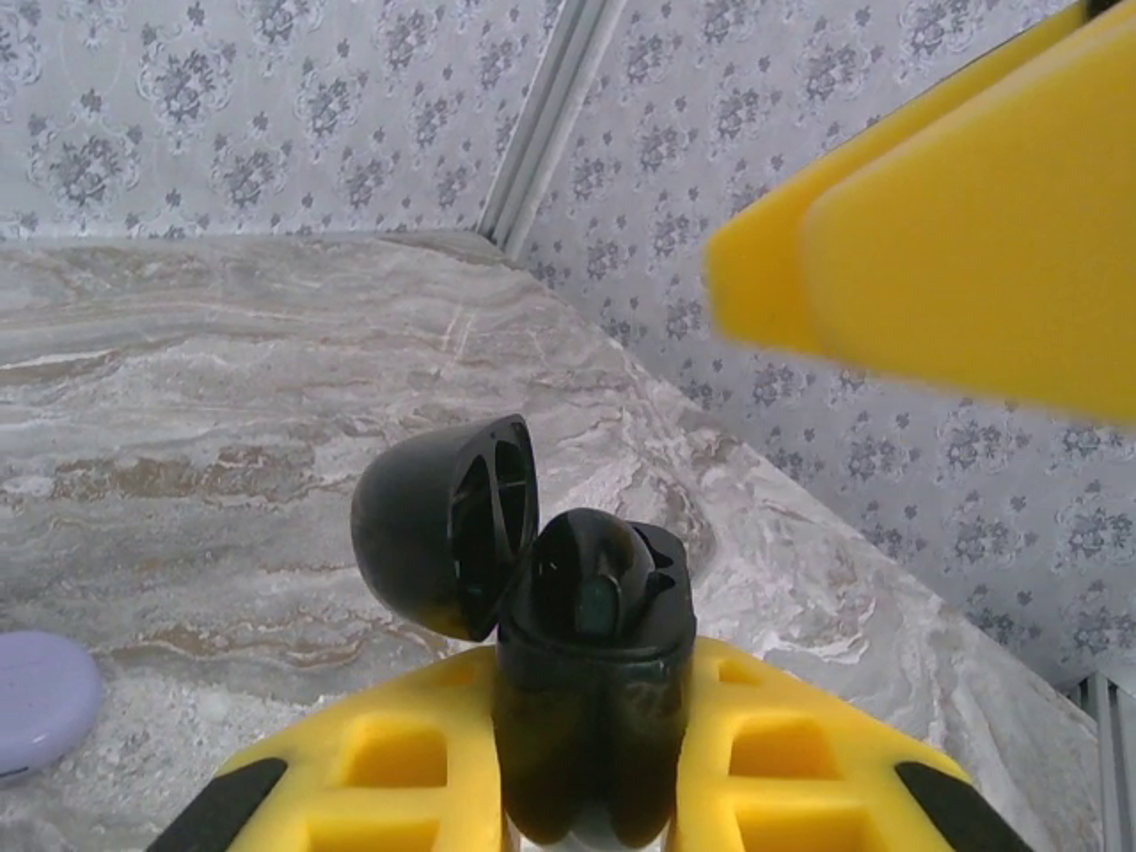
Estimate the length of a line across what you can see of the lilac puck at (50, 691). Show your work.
True size: about 4.3 cm
Edge pixels: (50, 634), (50, 762)
Size in the image = 762 - 634 = 128 px
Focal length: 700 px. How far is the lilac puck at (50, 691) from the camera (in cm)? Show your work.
Distance = focal length * true size / size in the image = 700 * 4.3 / 128 = 23.5 cm
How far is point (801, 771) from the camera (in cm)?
6.7
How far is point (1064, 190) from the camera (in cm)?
4.6
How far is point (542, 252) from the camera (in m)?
0.817
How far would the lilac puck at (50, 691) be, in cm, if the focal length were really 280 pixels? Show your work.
Distance = focal length * true size / size in the image = 280 * 4.3 / 128 = 9.4 cm
